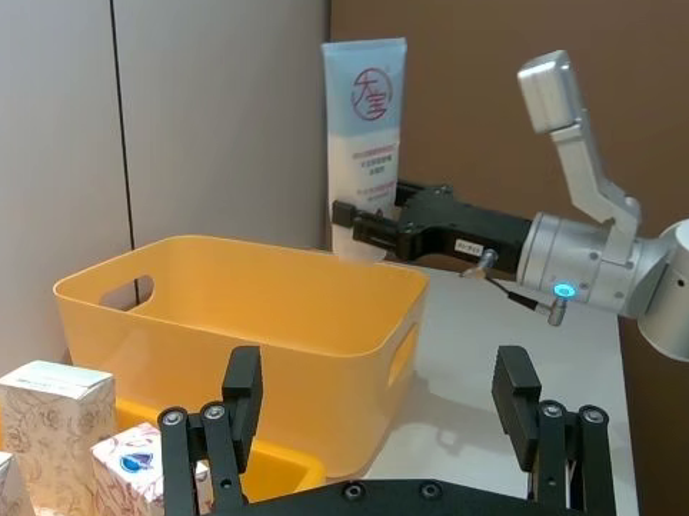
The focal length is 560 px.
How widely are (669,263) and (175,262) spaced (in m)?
0.485

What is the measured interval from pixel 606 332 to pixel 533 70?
491mm

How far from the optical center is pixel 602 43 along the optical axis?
722mm

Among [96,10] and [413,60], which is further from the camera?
[413,60]

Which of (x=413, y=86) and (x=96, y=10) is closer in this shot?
(x=96, y=10)

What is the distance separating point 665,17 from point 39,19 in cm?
69.2

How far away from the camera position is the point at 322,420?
1.350ft

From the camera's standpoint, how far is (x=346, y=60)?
1.309 ft

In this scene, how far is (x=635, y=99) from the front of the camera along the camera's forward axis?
724 mm

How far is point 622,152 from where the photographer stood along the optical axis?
2.459ft

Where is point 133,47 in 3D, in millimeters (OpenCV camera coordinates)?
(-205, -204, 550)

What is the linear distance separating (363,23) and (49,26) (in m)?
0.511

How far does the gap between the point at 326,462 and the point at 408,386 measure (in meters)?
0.140

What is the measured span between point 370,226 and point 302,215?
532mm

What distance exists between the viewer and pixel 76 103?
0.499 meters

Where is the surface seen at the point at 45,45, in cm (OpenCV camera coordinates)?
(-24.4, -17.4, 46.1)

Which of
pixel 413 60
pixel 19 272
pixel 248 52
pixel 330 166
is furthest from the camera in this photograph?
pixel 413 60

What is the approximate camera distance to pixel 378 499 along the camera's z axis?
13.2 centimetres

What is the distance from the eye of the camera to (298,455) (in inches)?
13.87

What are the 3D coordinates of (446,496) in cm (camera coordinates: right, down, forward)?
(2.4, 5.7, 13.2)

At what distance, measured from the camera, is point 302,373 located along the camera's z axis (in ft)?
1.309

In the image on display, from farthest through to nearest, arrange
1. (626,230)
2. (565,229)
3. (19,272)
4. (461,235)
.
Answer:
(19,272) → (461,235) → (565,229) → (626,230)

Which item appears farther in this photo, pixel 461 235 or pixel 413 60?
pixel 413 60
